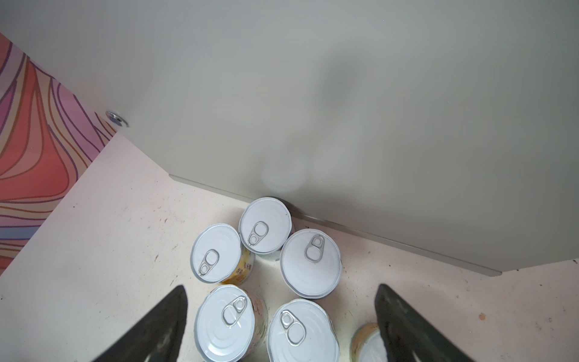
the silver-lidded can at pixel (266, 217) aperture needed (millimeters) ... 72
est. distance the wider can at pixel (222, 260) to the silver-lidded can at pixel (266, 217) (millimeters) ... 78
